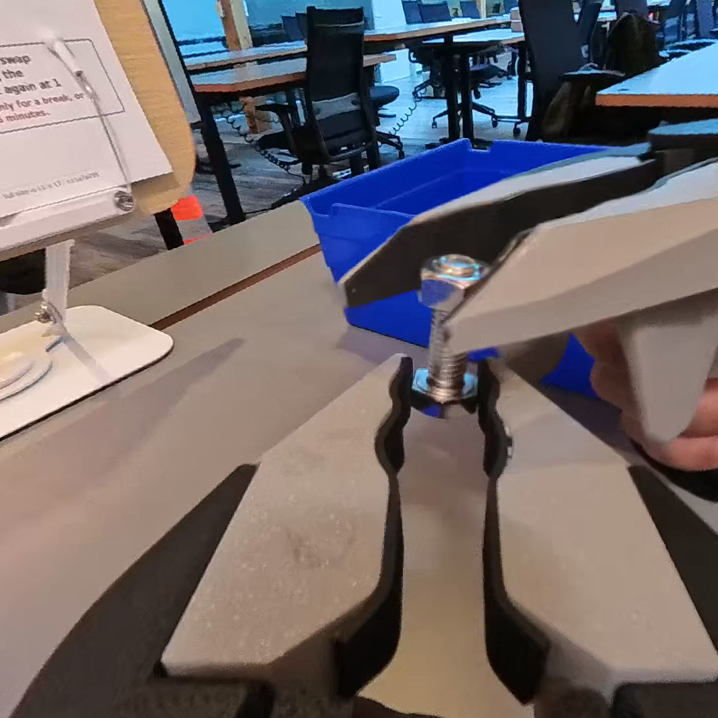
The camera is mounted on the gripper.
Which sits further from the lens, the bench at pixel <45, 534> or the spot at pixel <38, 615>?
It's the bench at pixel <45, 534>.
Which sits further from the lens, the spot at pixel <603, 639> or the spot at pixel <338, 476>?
It's the spot at pixel <338, 476>.
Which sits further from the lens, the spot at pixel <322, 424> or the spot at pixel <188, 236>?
It's the spot at pixel <188, 236>.
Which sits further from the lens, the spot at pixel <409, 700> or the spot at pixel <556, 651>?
It's the spot at pixel <409, 700>.
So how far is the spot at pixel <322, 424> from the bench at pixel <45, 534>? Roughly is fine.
Roughly 259 millimetres in a straight line.
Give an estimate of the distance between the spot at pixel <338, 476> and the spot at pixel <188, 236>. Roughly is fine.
My estimate is 1968 millimetres.
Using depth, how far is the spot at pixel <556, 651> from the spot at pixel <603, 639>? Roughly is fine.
That's roughly 6 millimetres.
